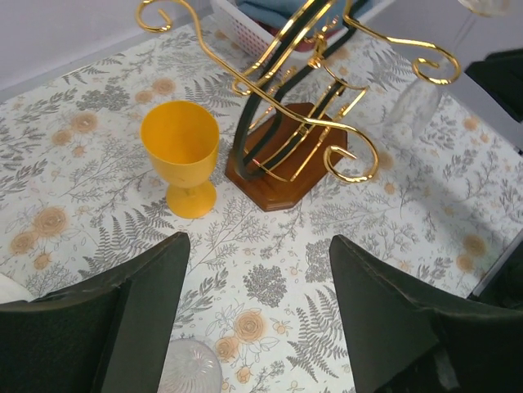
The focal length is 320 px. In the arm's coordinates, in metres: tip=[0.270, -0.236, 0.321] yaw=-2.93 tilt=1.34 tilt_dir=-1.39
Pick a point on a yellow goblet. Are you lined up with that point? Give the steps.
Yellow goblet: at (181, 133)
Where the gripper would land if lowered straight down: (223, 317)
Gap right in the image ≈ -0.068 m
Gap up in the image ≈ 0.196 m
Image right, in the arm's axes = (cos(yaw), sin(yaw)) = (cos(-2.93), sin(-2.93)) = (-0.978, -0.210)
Image up, in the arm's axes = (-sin(yaw), cos(yaw)) = (0.210, -0.978)
Move = gap right * image right + gap up * image up = -0.068 * (-0.978, -0.210) + 0.196 * (0.210, -0.978) = (0.108, -0.177) m
Target = tip + move = (0.270, -0.236) + (0.108, -0.177) = (0.378, -0.413) m
Distance to move = sqrt(0.108^2 + (-0.177)^2) = 0.207 m
Lined up (within 0.02 m)? 0.207 >= 0.02, so no
